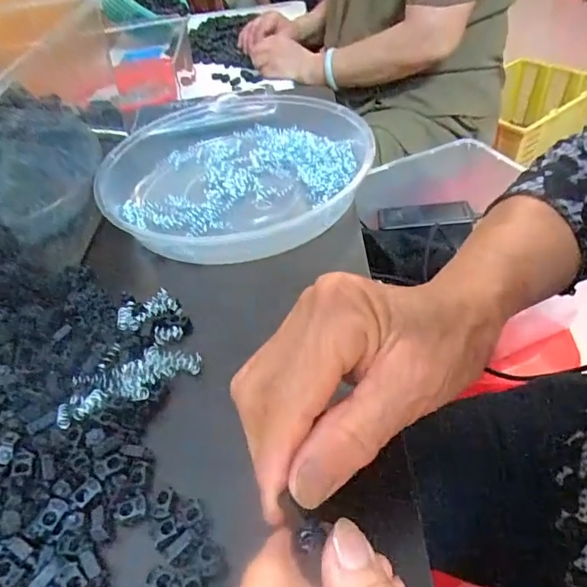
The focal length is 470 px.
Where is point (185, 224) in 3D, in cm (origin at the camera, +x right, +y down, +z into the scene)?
(-9.0, -5.8, 39.5)

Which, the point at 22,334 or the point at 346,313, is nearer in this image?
the point at 346,313

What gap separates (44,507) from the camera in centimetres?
22.5

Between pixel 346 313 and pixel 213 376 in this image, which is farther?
pixel 213 376

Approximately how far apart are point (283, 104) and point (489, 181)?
392 millimetres

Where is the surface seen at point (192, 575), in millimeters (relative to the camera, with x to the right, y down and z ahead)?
(-44, 122, 204)

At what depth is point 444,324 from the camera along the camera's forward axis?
180 mm

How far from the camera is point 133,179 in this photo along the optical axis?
0.49 m

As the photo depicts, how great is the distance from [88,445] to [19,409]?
51 mm

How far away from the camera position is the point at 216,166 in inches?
17.74

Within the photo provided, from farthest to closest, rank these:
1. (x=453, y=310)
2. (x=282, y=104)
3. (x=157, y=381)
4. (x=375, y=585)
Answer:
(x=282, y=104) → (x=157, y=381) → (x=453, y=310) → (x=375, y=585)

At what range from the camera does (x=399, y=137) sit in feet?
2.81

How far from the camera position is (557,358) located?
0.62 meters

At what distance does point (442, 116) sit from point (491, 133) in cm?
11.6

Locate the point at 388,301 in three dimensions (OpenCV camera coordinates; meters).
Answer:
(0.035, 0.003, 0.175)

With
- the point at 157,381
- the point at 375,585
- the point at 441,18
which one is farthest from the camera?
the point at 441,18

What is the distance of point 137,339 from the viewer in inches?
12.03

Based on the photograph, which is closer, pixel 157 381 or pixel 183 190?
pixel 157 381

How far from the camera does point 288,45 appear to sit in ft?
2.83

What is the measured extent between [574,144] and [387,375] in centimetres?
23.7

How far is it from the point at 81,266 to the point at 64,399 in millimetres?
128

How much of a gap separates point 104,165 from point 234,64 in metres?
0.62

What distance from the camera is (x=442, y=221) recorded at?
0.67 m
